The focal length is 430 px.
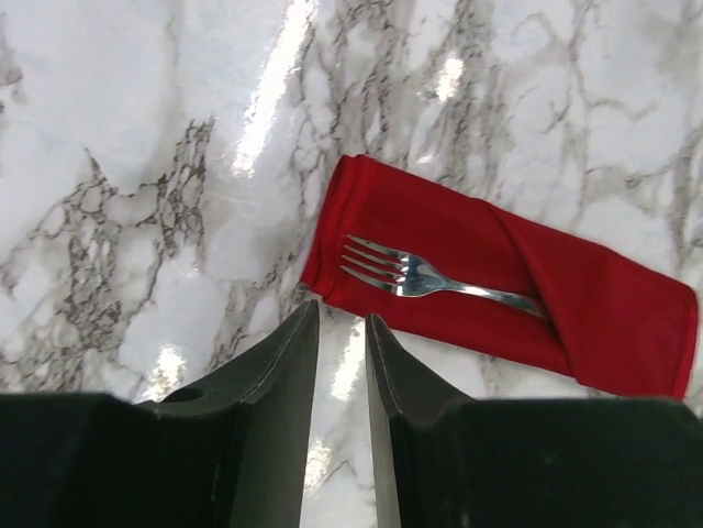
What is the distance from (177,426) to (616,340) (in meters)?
0.278

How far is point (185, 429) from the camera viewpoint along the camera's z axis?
4.2 cm

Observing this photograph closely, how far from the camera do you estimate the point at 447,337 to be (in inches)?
9.18

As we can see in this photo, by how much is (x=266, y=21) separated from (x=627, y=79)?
8.97 inches

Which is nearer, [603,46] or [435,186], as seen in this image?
[435,186]

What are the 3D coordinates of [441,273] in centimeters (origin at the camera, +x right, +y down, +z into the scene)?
(4.6, 0.2, 23.1)

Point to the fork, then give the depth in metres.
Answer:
[428, 284], 0.228 metres

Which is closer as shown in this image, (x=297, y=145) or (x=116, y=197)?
(x=116, y=197)

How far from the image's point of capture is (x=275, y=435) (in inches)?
2.99

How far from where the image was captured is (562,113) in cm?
26.2

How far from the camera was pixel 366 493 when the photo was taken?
242 millimetres

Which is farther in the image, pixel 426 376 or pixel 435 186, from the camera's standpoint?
pixel 435 186

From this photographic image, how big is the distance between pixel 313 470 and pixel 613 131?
0.904ft

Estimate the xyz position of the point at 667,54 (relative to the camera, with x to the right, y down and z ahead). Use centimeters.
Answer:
(20.6, -14.1, 28.1)

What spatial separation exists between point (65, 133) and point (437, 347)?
0.707 ft

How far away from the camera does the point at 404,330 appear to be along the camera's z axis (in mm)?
228

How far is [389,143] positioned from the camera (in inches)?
9.20

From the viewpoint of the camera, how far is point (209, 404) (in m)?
0.072
